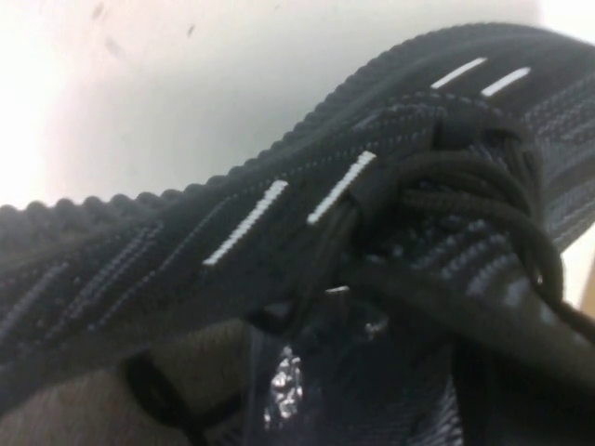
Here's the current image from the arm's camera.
| the spot at pixel 124,65 z-depth (m) | 0.198 |
| camera range to the spot at pixel 161,155 (m) | 0.209 |
| camera range to the spot at pixel 145,150 (m) | 0.207 |
| distance from camera to the spot at pixel 240,111 (m) | 0.217 |
| distance the spot at pixel 73,84 to the spot at pixel 145,150 (m) | 0.032 |
| Distance (the spot at pixel 240,111, the spot at pixel 161,155) (m) | 0.035 |
| the spot at pixel 121,76 depth (from camera) (m) | 0.199 |
| the spot at pixel 118,171 depth (m) | 0.205 |
